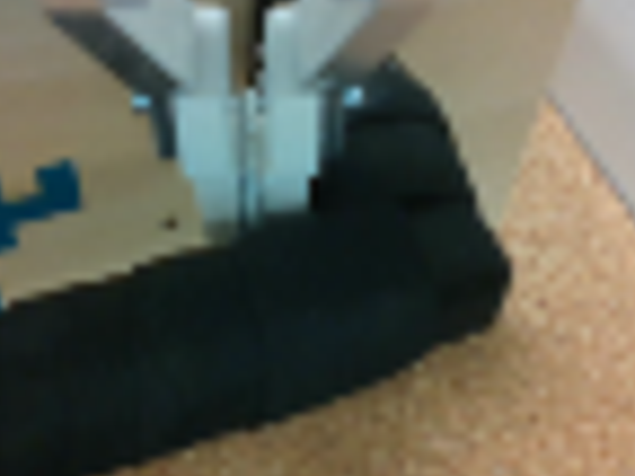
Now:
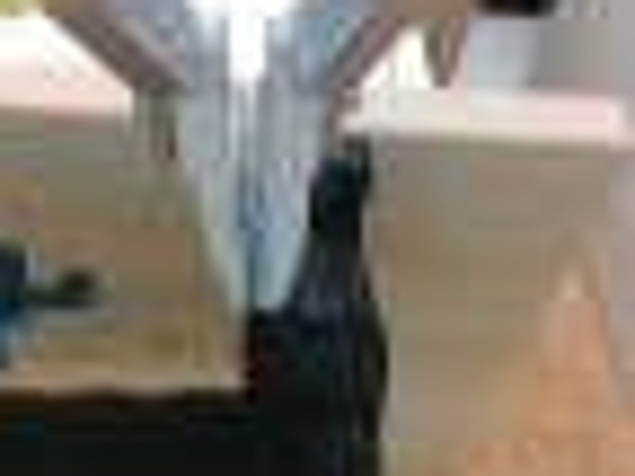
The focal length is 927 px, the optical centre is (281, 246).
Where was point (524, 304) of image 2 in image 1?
[519, 85]
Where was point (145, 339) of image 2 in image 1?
[140, 230]
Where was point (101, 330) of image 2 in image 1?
[91, 232]
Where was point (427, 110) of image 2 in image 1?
out of view
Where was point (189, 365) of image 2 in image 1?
[190, 248]
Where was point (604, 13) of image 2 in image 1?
out of view
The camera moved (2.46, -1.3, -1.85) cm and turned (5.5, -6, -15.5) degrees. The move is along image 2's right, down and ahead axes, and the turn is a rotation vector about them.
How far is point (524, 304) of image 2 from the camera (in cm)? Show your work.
Match in image 1: (519, 85)
Lens distortion: small
Without the rotation = (519, 85) rotated by (-5.5, 6, 15.5) degrees = (646, 255)
Shift in x = 646 - 524 = 122 px
Pixels from centre = 646 - 281 = 365 px
Depth = (focal length * move right - pixels from centre * move ahead) / shift = (927 * 2.46 - 365 * (-1.85)) / 122 = (2280.42 - (-675.25)) / 122 = 2955.67 / 122 = 24.2 cm
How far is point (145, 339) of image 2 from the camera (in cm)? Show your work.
Match in image 1: (140, 230)
Lens distortion: small
Without the rotation = (140, 230) rotated by (-5.5, 6, 15.5) degrees = (234, 294)
Shift in x = 234 - 145 = 89 px
Pixels from centre = 234 - 281 = -47 px
Depth = (focal length * move right - pixels from centre * move ahead) / shift = (927 * 2.46 - (-47) * (-1.85)) / 89 = (2280.42 - 86.95) / 89 = 2193.47 / 89 = 24.6 cm
